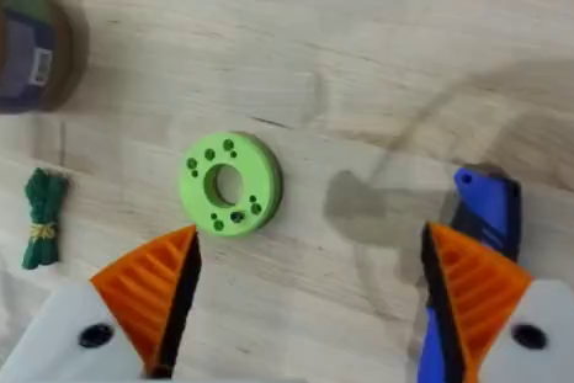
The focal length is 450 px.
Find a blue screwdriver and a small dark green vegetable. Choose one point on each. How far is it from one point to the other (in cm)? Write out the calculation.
Blue screwdriver: pixel (479, 216), depth ≈ 30.4 cm
Small dark green vegetable: pixel (46, 218), depth ≈ 45.1 cm
Difference across the image ≈ 37.5 cm
Depth difference = 45.1 - 30.4 = 14.7 cm
Total distance = √(difference across the image² + depth difference²) = √(37.5² + 14.7²) = 40.3 cm
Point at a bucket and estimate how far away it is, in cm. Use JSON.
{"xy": [0, 49], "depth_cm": 35.0}
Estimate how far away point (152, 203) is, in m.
0.428
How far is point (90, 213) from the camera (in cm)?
45.3
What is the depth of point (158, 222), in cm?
42.9
